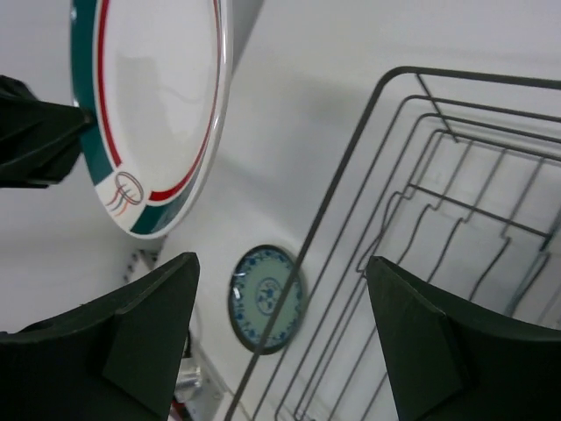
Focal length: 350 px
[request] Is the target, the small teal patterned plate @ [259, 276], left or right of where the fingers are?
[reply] Left
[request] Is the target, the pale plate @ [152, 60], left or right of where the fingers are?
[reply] Left
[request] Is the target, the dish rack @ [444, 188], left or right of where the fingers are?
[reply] Right
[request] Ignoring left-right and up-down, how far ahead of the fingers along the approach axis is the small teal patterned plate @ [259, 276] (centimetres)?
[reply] ~18.6 cm
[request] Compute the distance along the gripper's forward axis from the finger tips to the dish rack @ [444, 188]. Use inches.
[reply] ~6.7 in
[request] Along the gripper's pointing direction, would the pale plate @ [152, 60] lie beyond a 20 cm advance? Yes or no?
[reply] No
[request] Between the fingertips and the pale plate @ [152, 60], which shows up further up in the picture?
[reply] The pale plate @ [152, 60]
